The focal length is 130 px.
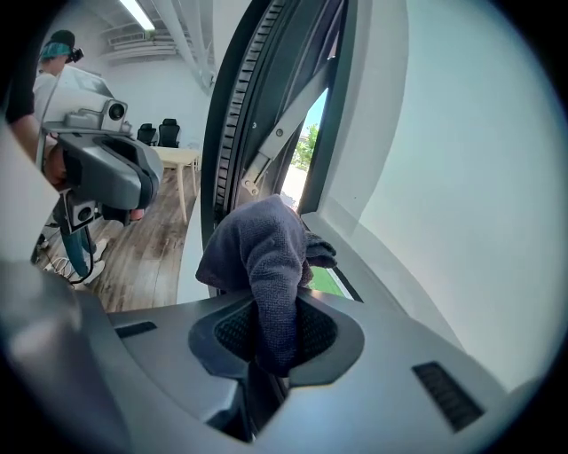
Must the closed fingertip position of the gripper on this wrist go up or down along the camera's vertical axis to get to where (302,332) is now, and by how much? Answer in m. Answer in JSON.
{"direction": "down", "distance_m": 0.019}

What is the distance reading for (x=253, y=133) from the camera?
0.525 feet

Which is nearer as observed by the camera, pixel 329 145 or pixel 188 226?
pixel 329 145

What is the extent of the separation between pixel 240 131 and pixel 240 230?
134mm

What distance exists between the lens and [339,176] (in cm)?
21.3

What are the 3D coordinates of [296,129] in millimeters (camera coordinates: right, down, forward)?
(24, -161, 202)

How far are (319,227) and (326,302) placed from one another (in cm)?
18.1

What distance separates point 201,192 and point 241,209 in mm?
156

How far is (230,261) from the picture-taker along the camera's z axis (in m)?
0.10

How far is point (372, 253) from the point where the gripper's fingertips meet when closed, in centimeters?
15.4

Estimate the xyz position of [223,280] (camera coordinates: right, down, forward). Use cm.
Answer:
(-5.0, 4.8, 10.3)

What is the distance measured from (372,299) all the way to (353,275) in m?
0.04

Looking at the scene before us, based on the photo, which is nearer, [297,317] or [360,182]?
[297,317]

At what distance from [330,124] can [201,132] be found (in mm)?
3300

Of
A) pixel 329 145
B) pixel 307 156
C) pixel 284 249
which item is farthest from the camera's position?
pixel 307 156

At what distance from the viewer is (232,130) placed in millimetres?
146

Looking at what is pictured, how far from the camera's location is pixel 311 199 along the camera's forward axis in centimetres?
25.0

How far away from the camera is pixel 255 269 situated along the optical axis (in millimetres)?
83

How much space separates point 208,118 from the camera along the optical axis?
0.15 meters

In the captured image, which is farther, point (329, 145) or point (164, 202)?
point (164, 202)

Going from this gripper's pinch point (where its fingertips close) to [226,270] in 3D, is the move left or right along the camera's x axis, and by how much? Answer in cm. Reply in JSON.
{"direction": "left", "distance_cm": 3.9}

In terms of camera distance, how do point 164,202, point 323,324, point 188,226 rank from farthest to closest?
1. point 164,202
2. point 188,226
3. point 323,324

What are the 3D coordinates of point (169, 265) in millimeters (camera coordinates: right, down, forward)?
(-982, 368, 938)

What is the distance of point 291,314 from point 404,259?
157 mm

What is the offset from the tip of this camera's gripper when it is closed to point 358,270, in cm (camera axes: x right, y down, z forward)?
(12.0, 1.6, 7.0)

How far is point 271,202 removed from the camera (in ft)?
0.34

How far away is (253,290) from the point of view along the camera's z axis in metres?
0.08
